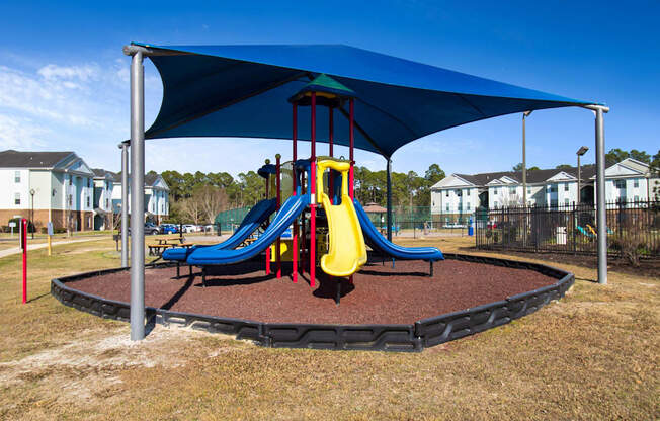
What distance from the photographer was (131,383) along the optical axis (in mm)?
4094

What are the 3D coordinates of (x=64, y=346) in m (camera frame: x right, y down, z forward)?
(-3.58, 1.84, 5.32)

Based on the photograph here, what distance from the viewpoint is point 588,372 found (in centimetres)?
430

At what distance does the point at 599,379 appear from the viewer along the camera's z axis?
13.6 ft

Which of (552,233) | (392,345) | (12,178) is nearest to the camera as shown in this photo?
(392,345)

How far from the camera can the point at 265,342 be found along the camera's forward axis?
17.2ft

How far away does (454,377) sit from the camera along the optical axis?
13.7 feet

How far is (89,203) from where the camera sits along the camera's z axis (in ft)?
192

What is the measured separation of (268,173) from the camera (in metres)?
12.0

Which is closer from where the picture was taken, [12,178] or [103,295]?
[103,295]

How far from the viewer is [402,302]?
24.6 feet

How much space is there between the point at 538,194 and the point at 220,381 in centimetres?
7282

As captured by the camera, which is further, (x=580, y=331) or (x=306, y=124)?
(x=306, y=124)

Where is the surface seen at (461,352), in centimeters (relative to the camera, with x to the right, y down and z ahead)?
(164, 178, 493)

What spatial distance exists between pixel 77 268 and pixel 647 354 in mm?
15911

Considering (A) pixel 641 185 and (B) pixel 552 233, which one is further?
(A) pixel 641 185

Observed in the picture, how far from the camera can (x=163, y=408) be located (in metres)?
3.53

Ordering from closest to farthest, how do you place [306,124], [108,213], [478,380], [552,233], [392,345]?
[478,380] < [392,345] < [306,124] < [552,233] < [108,213]

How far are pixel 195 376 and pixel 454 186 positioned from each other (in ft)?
240

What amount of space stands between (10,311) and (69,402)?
5.14 metres

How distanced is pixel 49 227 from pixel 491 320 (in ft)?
61.3

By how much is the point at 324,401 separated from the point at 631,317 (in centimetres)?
591

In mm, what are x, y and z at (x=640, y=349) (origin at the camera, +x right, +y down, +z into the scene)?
(3963, 1778, 5043)
